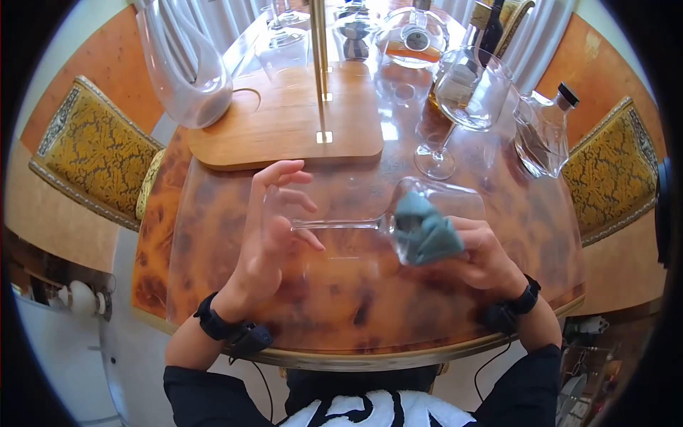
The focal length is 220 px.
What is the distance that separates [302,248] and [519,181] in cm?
42.8

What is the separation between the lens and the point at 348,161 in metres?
0.348

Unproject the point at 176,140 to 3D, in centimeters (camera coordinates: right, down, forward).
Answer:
(-38.3, -17.0, 39.3)

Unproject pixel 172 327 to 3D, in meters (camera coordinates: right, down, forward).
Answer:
(-0.279, 0.191, 0.251)

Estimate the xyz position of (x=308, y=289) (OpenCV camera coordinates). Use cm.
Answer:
(-4.1, 10.5, 28.6)

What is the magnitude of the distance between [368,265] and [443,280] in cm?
11.2

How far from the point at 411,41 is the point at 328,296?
1.803ft

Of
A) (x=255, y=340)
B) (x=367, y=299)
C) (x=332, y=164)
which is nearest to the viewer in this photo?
(x=255, y=340)

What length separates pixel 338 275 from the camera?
11.47 inches

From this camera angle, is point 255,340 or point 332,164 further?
point 332,164

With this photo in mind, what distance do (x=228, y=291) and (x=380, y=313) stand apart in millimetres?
192

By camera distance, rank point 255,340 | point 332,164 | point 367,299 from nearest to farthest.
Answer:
point 255,340 → point 367,299 → point 332,164

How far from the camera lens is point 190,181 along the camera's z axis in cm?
35.5

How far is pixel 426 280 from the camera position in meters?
0.276

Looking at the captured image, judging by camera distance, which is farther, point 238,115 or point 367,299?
point 238,115

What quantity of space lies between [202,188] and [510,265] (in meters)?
0.499

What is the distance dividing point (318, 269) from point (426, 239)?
0.548 feet

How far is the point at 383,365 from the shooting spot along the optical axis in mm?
339

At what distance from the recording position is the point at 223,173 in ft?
1.163

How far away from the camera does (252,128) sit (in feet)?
1.168

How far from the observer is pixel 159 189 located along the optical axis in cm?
35.2

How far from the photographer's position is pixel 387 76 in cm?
47.4
